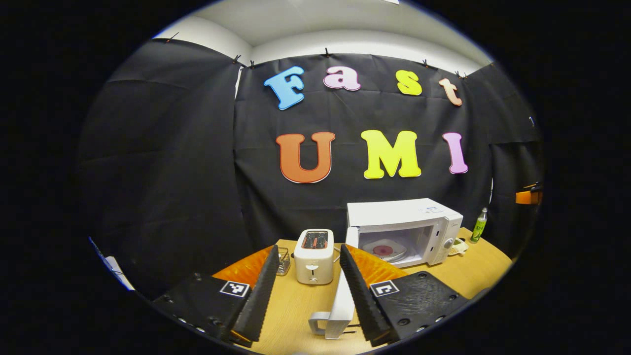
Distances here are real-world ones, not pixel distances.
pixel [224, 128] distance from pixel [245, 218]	56.8 centimeters
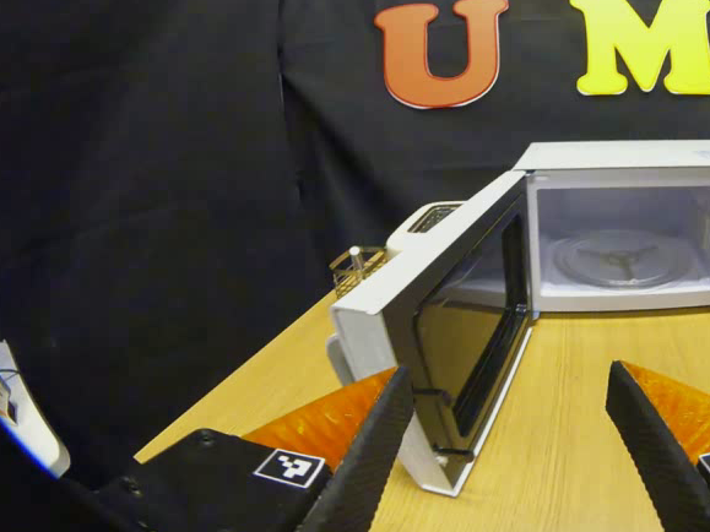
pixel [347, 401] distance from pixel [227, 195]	81.1 centimeters
